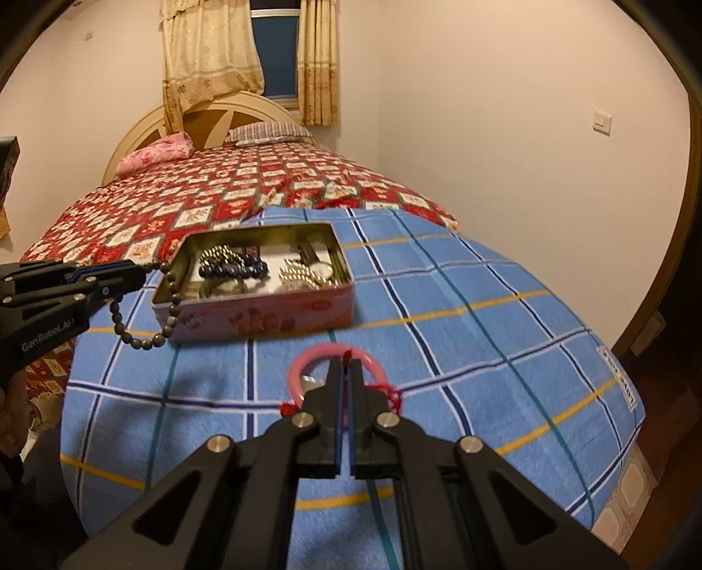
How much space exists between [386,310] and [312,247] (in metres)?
0.15

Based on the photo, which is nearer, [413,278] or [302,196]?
[413,278]

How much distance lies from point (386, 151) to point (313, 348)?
2407mm

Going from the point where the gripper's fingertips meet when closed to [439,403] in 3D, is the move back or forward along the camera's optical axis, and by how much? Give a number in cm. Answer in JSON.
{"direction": "forward", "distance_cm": 6.2}

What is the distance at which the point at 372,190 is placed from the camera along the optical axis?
23.75 inches

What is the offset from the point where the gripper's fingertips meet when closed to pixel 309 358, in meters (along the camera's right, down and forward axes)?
(-0.029, 0.012, 0.088)

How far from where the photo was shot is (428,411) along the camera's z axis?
0.19m

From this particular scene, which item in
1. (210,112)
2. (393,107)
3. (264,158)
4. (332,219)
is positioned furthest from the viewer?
(393,107)

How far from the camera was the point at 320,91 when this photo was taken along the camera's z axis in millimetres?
1756

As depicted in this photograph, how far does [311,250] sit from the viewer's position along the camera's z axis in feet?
1.11

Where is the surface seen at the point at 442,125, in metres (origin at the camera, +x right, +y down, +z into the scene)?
(0.653, -1.137, 1.405)

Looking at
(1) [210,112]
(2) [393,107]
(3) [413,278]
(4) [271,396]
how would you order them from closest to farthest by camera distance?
(4) [271,396] → (3) [413,278] → (1) [210,112] → (2) [393,107]

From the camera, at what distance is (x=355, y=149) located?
7.475 ft

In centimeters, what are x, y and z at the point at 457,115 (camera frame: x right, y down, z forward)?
(70.3, -112.1, 124.3)

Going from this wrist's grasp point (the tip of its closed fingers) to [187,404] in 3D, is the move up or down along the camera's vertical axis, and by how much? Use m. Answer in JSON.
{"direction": "down", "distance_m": 0.049}

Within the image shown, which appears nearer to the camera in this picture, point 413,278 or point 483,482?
point 483,482

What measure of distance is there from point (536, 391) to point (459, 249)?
24.6 centimetres

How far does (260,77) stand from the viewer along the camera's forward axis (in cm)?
160.3

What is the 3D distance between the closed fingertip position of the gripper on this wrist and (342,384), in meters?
0.02

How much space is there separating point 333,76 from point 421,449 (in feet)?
8.36

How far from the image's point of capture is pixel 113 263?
5.36 inches

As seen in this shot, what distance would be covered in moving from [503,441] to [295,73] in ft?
8.61

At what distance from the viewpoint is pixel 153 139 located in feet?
4.94

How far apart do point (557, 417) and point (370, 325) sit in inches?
8.03

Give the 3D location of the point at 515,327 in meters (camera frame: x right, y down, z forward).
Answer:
(0.190, 0.032, 0.251)

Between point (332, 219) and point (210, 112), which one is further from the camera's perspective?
point (210, 112)

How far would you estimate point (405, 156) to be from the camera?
1904mm
